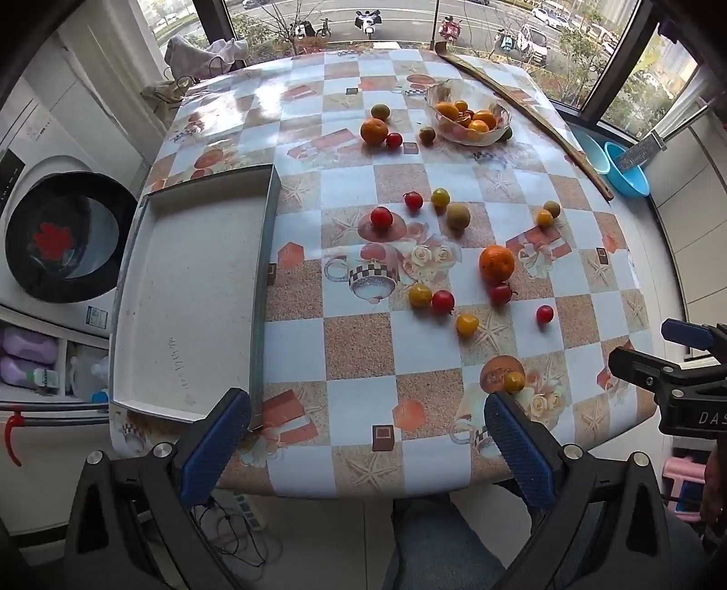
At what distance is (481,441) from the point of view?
0.236 m

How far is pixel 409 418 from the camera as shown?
0.249 metres

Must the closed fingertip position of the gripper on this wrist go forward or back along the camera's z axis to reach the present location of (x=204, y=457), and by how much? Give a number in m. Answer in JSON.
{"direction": "back", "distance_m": 0.062}

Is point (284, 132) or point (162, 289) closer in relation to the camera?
point (162, 289)

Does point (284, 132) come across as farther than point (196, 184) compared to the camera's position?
Yes

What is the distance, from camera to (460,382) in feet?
0.845

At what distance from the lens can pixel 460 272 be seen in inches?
11.24

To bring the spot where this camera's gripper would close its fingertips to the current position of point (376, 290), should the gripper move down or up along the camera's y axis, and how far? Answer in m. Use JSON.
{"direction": "up", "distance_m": 0.055}

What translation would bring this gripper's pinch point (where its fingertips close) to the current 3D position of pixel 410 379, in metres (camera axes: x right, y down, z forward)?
(0.042, 0.032, 0.130)

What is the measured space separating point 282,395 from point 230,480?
118 millimetres

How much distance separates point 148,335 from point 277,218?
22.0cm

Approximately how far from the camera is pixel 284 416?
0.253 meters

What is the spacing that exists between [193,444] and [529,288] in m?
0.325

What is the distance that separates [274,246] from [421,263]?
0.536ft

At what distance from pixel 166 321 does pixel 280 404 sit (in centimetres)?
17.4

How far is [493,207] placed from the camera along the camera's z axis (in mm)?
305

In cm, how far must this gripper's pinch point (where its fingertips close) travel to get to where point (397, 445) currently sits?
14.7

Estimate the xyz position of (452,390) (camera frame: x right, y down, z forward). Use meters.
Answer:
(0.084, 0.077, 0.256)

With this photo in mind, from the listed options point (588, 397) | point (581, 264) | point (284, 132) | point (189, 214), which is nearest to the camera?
point (588, 397)

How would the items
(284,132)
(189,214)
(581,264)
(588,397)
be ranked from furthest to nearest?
(284,132) > (189,214) > (581,264) > (588,397)

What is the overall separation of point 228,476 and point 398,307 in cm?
25.6

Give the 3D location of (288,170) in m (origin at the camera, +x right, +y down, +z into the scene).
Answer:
(-0.102, -0.183, 0.325)

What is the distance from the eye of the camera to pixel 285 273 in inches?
11.40

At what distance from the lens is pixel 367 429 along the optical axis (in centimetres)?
24.7

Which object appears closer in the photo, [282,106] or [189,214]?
[189,214]

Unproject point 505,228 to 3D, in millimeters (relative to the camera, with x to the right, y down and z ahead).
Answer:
(167, -98, 298)

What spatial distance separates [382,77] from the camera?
0.378 meters
